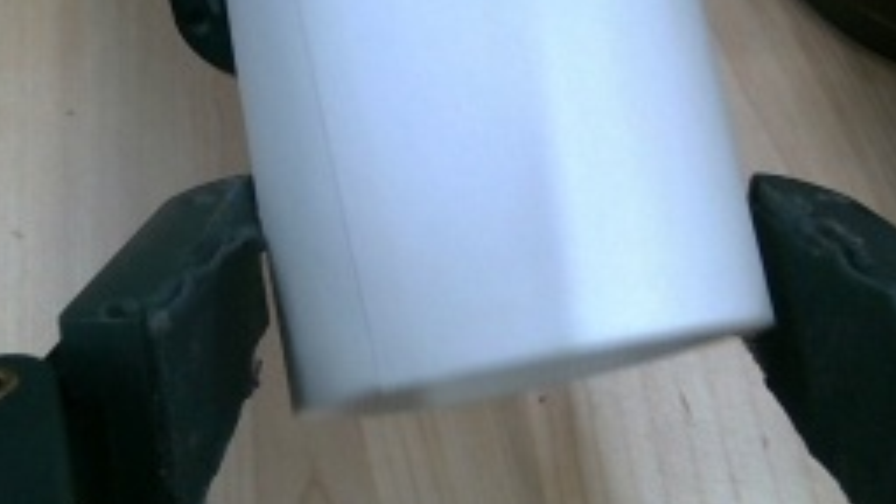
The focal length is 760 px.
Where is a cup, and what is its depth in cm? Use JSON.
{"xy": [484, 82], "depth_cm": 7.3}
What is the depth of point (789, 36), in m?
0.194
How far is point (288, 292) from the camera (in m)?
0.080
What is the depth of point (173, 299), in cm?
6.8
